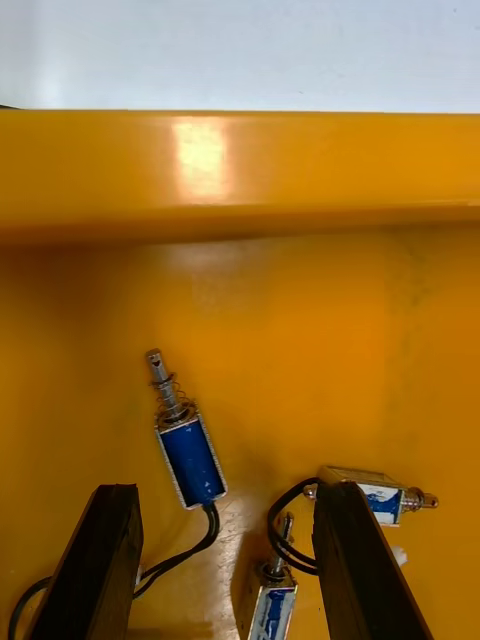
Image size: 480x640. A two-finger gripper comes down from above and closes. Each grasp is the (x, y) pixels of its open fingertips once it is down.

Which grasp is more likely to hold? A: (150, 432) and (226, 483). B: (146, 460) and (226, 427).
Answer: B

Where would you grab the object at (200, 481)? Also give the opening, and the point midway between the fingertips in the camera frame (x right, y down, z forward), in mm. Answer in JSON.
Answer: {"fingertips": [[132, 470], [246, 445]], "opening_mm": 40, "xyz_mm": [-13, 51, 135]}

